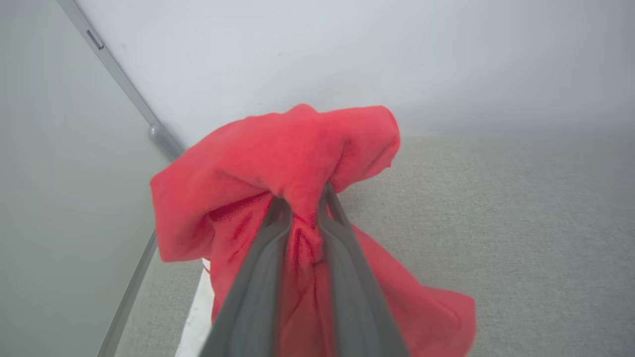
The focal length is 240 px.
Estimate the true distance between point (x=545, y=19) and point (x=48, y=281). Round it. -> approximately 86 cm
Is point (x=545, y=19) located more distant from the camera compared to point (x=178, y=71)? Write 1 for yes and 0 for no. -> 0
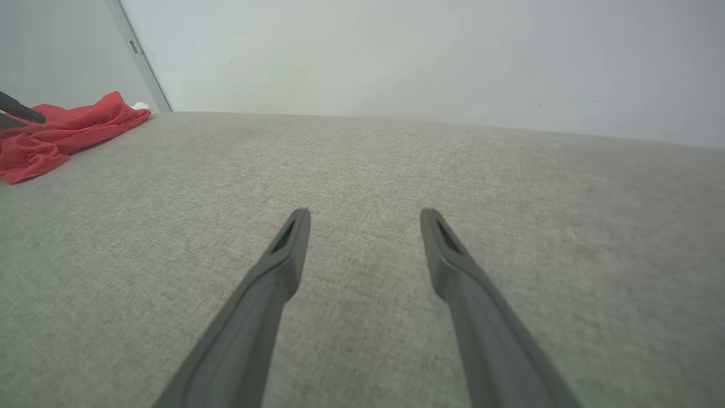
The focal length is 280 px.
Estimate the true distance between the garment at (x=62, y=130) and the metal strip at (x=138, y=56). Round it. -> approximately 59 cm
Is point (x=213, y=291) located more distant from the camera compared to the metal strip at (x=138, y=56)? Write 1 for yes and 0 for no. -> 0
